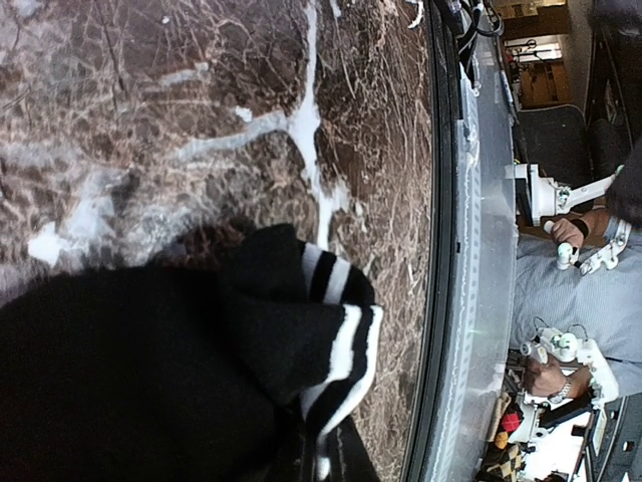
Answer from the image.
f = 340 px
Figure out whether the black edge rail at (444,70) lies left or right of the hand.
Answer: right
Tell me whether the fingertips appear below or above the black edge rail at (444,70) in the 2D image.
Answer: below
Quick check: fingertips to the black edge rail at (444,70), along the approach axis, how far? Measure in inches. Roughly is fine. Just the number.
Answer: 8
